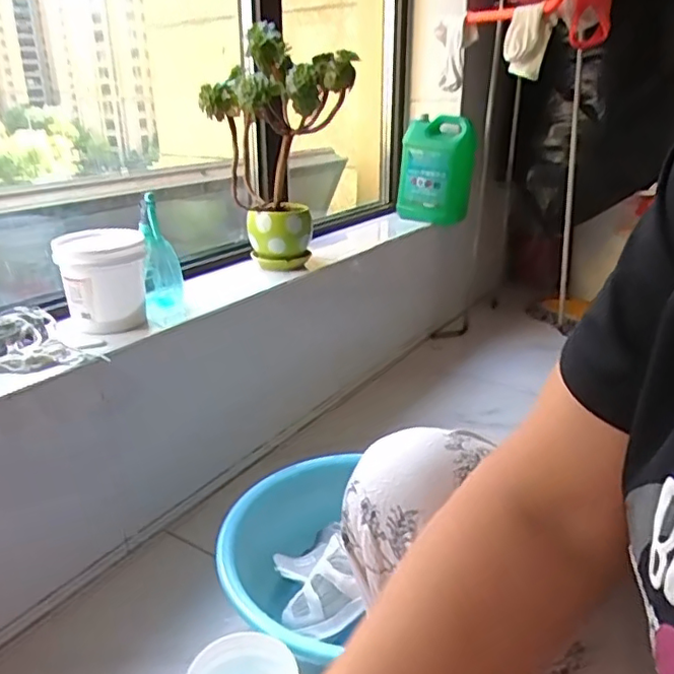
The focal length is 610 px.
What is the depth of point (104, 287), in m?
0.85
